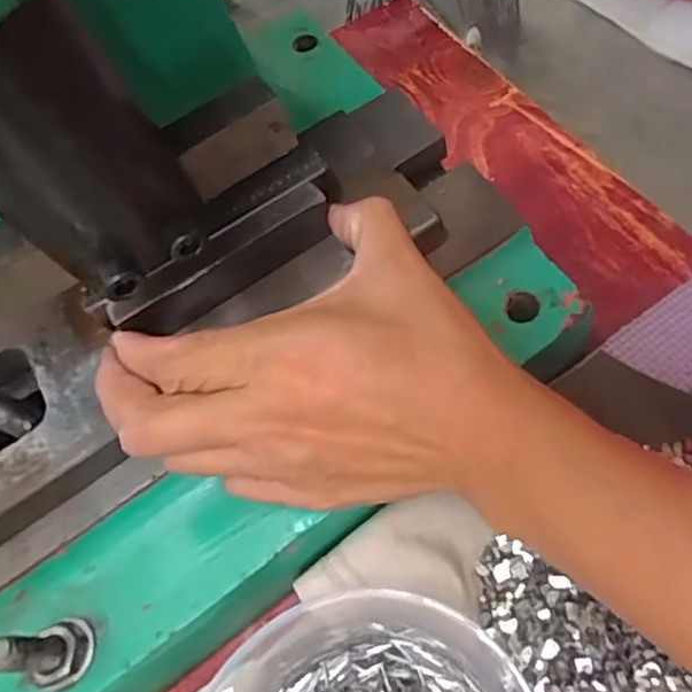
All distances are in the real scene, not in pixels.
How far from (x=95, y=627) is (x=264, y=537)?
0.202ft

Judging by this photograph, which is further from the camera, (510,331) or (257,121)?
(510,331)

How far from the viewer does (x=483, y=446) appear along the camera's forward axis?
21.1cm

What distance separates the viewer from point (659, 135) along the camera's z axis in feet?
3.926

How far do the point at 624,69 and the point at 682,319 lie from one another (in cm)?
123.0

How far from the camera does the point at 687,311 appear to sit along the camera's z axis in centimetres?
30.6

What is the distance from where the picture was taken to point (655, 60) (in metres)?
1.282

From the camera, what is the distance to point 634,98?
1.248m

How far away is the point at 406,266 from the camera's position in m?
0.227

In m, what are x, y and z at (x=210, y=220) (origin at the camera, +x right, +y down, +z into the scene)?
(-0.050, -0.048, 0.254)

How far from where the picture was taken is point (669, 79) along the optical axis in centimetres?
124.5

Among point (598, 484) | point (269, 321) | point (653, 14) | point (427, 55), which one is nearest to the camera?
point (598, 484)

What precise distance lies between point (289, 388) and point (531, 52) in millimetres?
1421

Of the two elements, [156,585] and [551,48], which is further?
[551,48]

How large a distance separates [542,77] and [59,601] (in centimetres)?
137.2

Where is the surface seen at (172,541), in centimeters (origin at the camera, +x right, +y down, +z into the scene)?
(-6.0, 6.8, 27.1)

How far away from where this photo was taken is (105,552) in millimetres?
274

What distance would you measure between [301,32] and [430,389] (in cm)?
26.6

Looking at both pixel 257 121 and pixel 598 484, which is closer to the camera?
pixel 598 484

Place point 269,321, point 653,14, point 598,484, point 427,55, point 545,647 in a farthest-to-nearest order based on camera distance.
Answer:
point 653,14 → point 427,55 → point 545,647 → point 269,321 → point 598,484

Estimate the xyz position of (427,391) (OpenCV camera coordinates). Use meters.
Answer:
(0.026, 0.014, 0.211)

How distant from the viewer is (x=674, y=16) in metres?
1.306

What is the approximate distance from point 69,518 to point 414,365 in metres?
0.145
